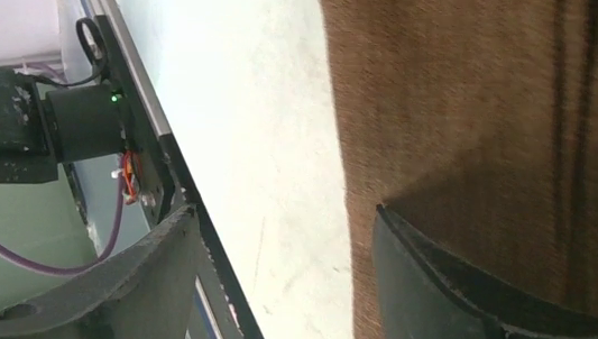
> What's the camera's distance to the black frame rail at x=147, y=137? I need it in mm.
The depth is 390 mm.
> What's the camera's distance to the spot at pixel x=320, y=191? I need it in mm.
The depth is 207 mm.
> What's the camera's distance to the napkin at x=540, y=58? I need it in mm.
The depth is 106 mm.
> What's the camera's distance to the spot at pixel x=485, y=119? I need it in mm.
The depth is 119 mm.
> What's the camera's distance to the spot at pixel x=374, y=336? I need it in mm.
The depth is 163 mm.
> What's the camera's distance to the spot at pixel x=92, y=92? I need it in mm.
The depth is 402 mm.
